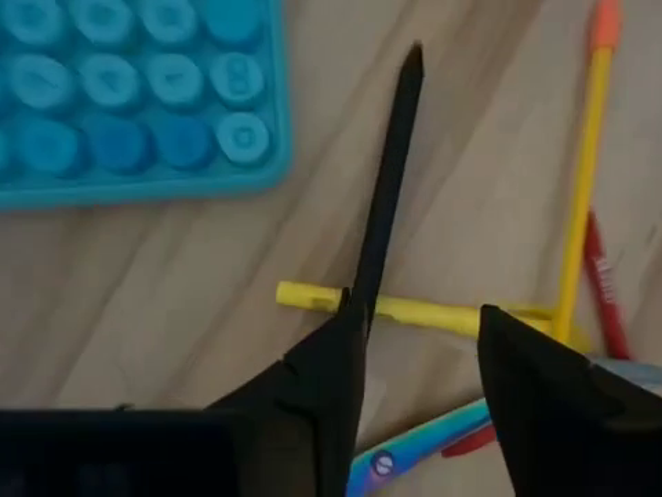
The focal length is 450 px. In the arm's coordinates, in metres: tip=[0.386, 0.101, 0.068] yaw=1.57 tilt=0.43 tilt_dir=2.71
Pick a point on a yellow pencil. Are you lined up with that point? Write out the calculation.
Yellow pencil: at (582, 164)
Going straight down, the gripper lands at: (379, 307)
Error right in the image ≈ 0.087 m
Error up in the image ≈ 0.060 m
Image right, in the arm's axes = (cos(yaw), sin(yaw)) = (cos(1.57), sin(1.57)) = (0.001, 1.000)
Image up, in the arm's axes = (-sin(yaw), cos(yaw)) = (-1.000, 0.001)
Move = error right * image right + error up * image up = 0.087 * (0.001, 1.000) + 0.060 * (-1.000, 0.001) = (-0.060, 0.087) m
Target = tip + move = (0.386, 0.101) + (-0.060, 0.087) = (0.326, 0.188) m
Length of the move = sqrt((-0.060)^2 + 0.087^2) = 0.106 m
Lined up (within 0.02 m)? 0.106 >= 0.02, so no
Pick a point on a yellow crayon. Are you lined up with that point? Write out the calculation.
Yellow crayon: at (419, 316)
Going straight down, the gripper lands at: (379, 307)
Error right in the image ≈ 0.017 m
Error up in the image ≈ -0.004 m
Image right, in the arm's axes = (cos(yaw), sin(yaw)) = (cos(1.57), sin(1.57)) = (0.001, 1.000)
Image up, in the arm's axes = (-sin(yaw), cos(yaw)) = (-1.000, 0.001)
Move = error right * image right + error up * image up = 0.017 * (0.001, 1.000) + (-0.004) * (-1.000, 0.001) = (0.004, 0.017) m
Target = tip + move = (0.386, 0.101) + (0.004, 0.017) = (0.390, 0.118) m
Length of the move = sqrt(0.004^2 + 0.017^2) = 0.017 m
Lined up (within 0.02 m)? 0.017 < 0.02, so yes
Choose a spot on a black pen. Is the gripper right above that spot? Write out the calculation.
Black pen: at (389, 193)
Going straight down, the gripper lands at: (379, 307)
Error right in the image ≈ 0.003 m
Error up in the image ≈ 0.045 m
Image right, in the arm's axes = (cos(yaw), sin(yaw)) = (cos(1.57), sin(1.57)) = (0.001, 1.000)
Image up, in the arm's axes = (-sin(yaw), cos(yaw)) = (-1.000, 0.001)
Move = error right * image right + error up * image up = 0.003 * (0.001, 1.000) + 0.045 * (-1.000, 0.001) = (-0.045, 0.003) m
Target = tip + move = (0.386, 0.101) + (-0.045, 0.003) = (0.341, 0.104) m
Length of the move = sqrt((-0.045)^2 + 0.003^2) = 0.045 m
Lined up (within 0.02 m)? 0.045 >= 0.02, so no
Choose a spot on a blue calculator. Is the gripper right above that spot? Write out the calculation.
Blue calculator: at (109, 95)
Going straight down, the gripper lands at: (379, 307)
Error right in the image ≈ -0.090 m
Error up in the image ≈ 0.070 m
Image right, in the arm's axes = (cos(yaw), sin(yaw)) = (cos(1.57), sin(1.57)) = (0.001, 1.000)
Image up, in the arm's axes = (-sin(yaw), cos(yaw)) = (-1.000, 0.001)
Move = error right * image right + error up * image up = -0.090 * (0.001, 1.000) + 0.070 * (-1.000, 0.001) = (-0.070, -0.090) m
Target = tip + move = (0.386, 0.101) + (-0.070, -0.090) = (0.316, 0.011) m
Length of the move = sqrt((-0.070)^2 + (-0.090)^2) = 0.114 m
Lined up (within 0.02 m)? 0.114 >= 0.02, so no
